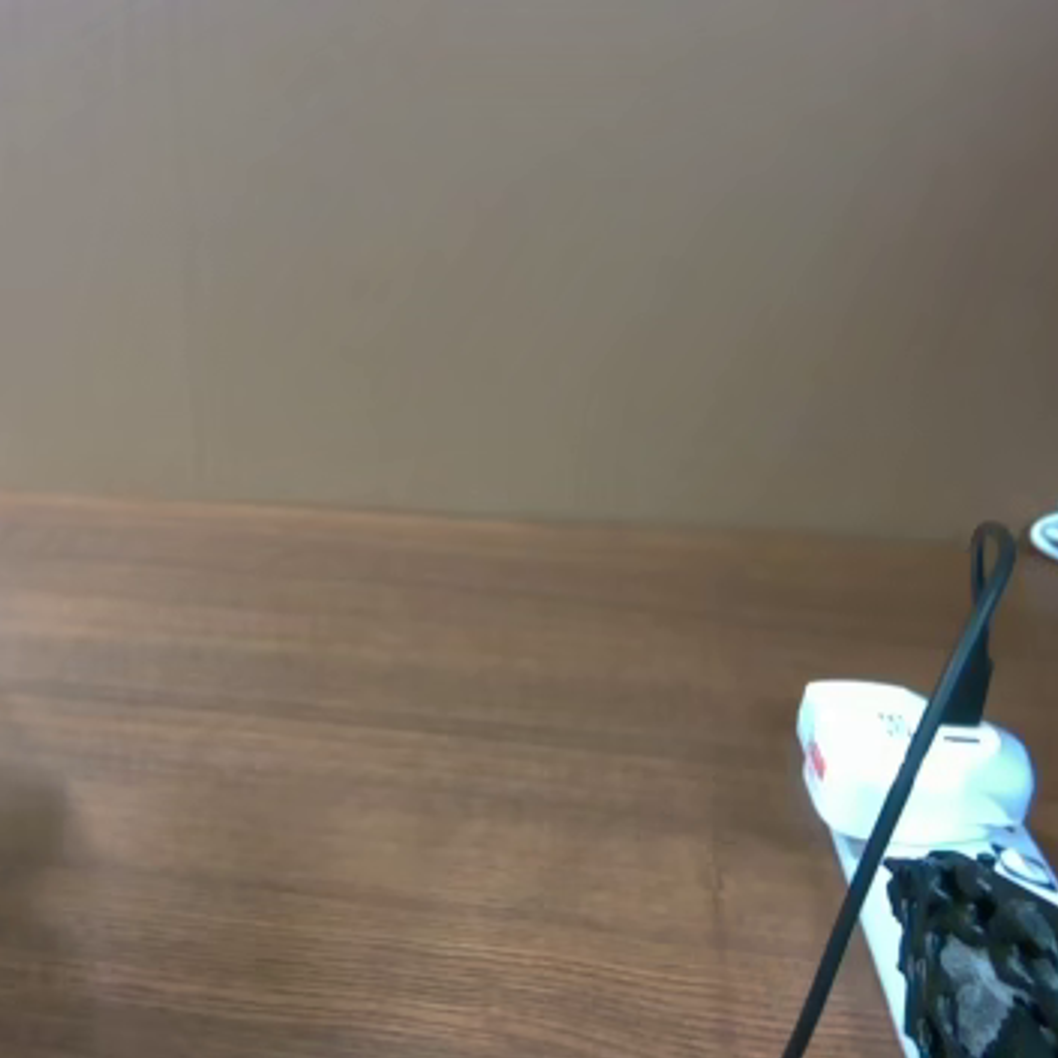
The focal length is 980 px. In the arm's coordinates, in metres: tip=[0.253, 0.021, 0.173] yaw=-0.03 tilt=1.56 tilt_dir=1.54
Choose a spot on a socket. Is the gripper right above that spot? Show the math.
Socket: pixel (891, 743)
Where the gripper would land: below the image
Error right in the image ≈ 0.157 m
Error up in the image ≈ 0.203 m
Image right, in the arm's axes = (cos(yaw), sin(yaw)) = (cos(-0.03), sin(-0.03)) = (1.000, -0.030)
Image up, in the arm's axes = (-sin(yaw), cos(yaw)) = (0.030, 1.000)
Move = error right × image right + error up × image up = 0.157 × (1.000, -0.030) + 0.203 × (0.030, 1.000) = (0.163, 0.198) m
New position = tip + move = (0.253, 0.021) + (0.163, 0.198) = (0.416, 0.219) m
Distance to move = √(0.163² + 0.198²) = 0.256 m
Lined up (within 0.02 m)? 0.256 ≥ 0.02, so no
